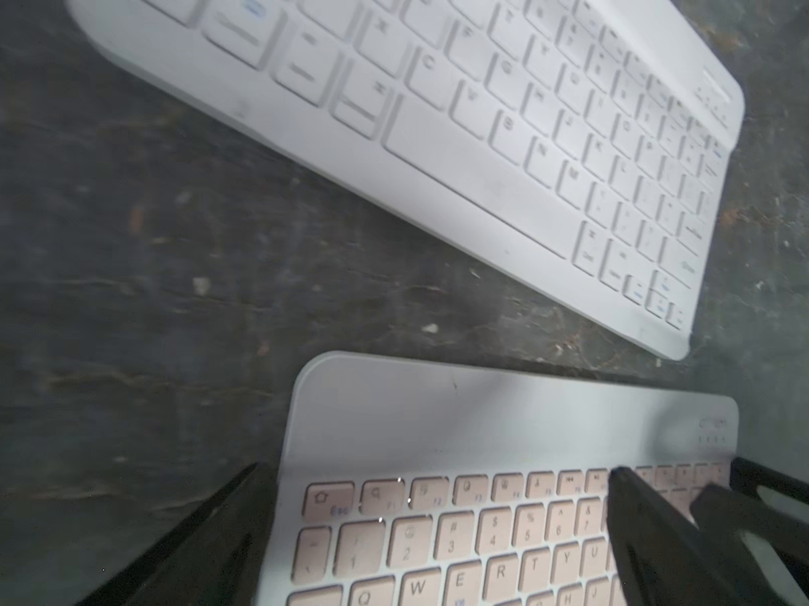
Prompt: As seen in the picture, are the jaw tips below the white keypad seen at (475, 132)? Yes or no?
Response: yes

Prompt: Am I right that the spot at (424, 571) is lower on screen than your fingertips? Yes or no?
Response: yes

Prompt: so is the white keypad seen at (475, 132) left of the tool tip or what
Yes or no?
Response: no

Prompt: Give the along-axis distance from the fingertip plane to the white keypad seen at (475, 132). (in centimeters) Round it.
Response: approx. 7cm

